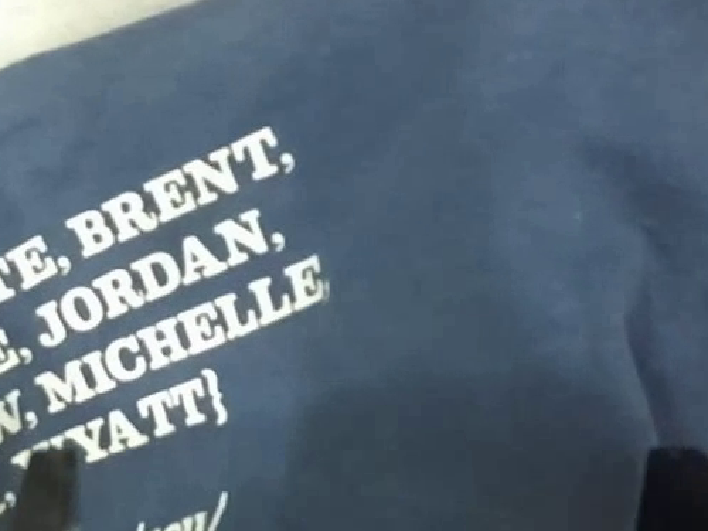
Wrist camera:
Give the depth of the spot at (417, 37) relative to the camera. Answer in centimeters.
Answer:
about 20 cm
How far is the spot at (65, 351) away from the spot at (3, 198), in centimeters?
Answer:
about 4 cm
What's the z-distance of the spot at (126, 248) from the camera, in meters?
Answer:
about 0.22 m
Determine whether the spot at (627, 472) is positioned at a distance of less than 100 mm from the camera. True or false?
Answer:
false
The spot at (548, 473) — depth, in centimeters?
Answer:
about 21 cm
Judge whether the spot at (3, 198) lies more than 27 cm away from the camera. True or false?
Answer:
false
